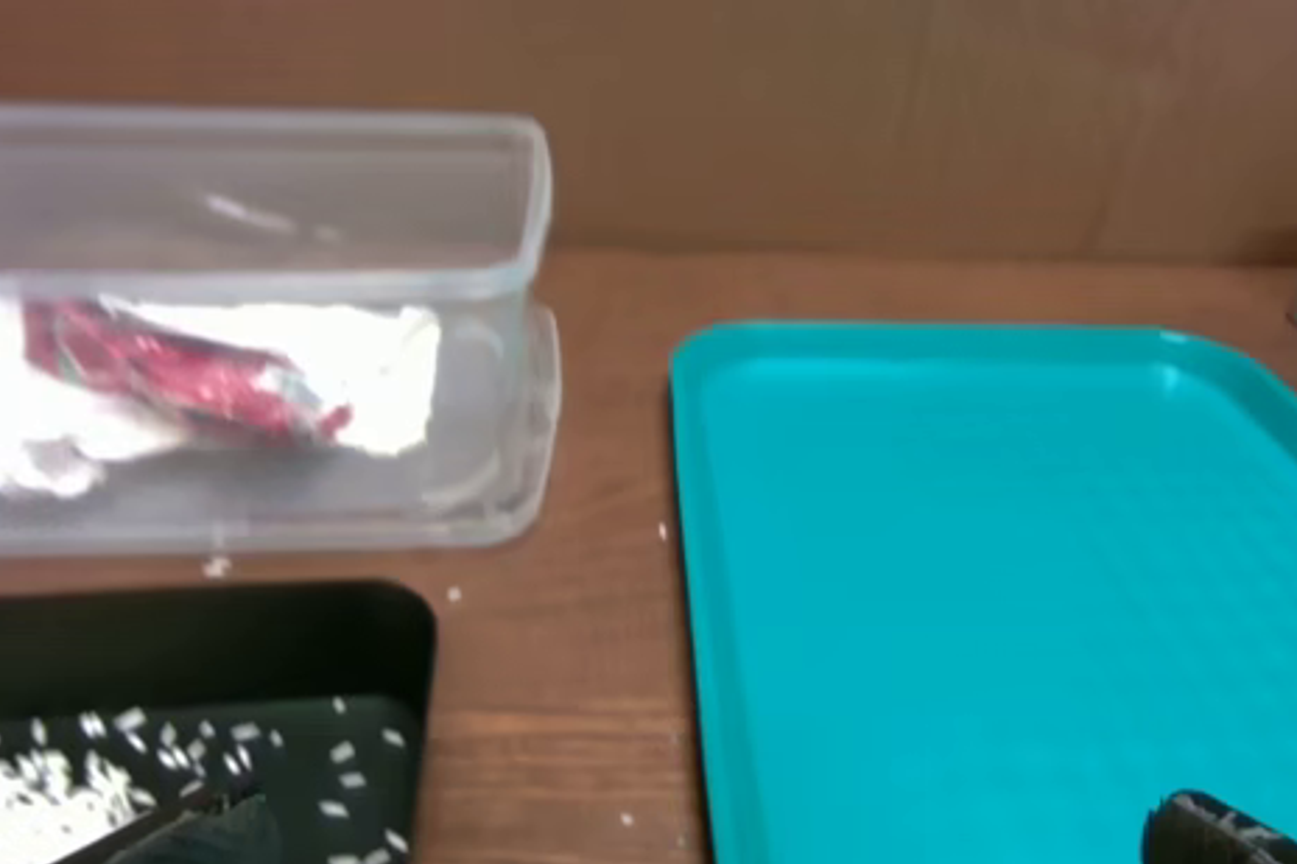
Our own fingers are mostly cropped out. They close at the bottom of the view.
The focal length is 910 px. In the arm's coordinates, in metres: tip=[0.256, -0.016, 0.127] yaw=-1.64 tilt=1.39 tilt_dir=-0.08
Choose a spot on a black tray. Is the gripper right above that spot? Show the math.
Black tray: at (238, 655)
Where the gripper would land: below the picture
Gap right in the picture ≈ -0.130 m
Gap up in the picture ≈ 0.129 m
Picture right, in the arm's axes = (cos(yaw), sin(yaw)) = (cos(-1.64), sin(-1.64)) = (-0.069, -0.998)
Picture up, in the arm's axes = (-sin(yaw), cos(yaw)) = (0.998, -0.069)
Move = gap right × picture right + gap up × picture up = -0.130 × (-0.069, -0.998) + 0.129 × (0.998, -0.069) = (0.138, 0.121) m
Goal = tip + move = (0.256, -0.016) + (0.138, 0.121) = (0.394, 0.105) m
Length of the move = √(0.138² + 0.121²) = 0.184 m
Lined up (within 0.02 m)? 0.184 ≥ 0.02, so no
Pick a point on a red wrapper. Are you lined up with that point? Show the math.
Red wrapper: at (219, 387)
Where the gripper would land: below the picture
Gap right in the picture ≈ -0.164 m
Gap up in the picture ≈ 0.216 m
Picture right, in the arm's axes = (cos(yaw), sin(yaw)) = (cos(-1.64), sin(-1.64)) = (-0.069, -0.998)
Picture up, in the arm's axes = (-sin(yaw), cos(yaw)) = (0.998, -0.069)
Move = gap right × picture right + gap up × picture up = -0.164 × (-0.069, -0.998) + 0.216 × (0.998, -0.069) = (0.227, 0.149) m
Goal = tip + move = (0.256, -0.016) + (0.227, 0.149) = (0.483, 0.133) m
Length of the move = √(0.227² + 0.149²) = 0.272 m
Lined up (within 0.02 m)? 0.272 ≥ 0.02, so no
